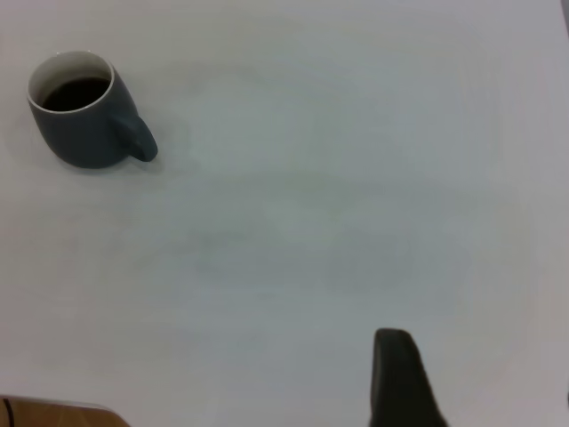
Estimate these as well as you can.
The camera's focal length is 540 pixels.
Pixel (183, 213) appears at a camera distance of 21.9 inches.
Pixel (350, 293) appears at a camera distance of 20.4 inches.
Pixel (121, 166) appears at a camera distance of 22.9 inches.
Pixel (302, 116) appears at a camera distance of 24.4 inches.
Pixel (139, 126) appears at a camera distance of 21.0 inches.
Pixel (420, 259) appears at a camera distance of 21.2 inches.
